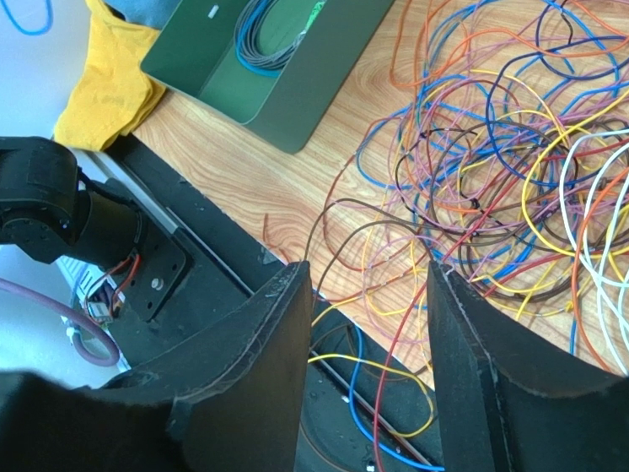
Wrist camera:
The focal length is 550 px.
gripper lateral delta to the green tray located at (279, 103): left: 6.9 cm
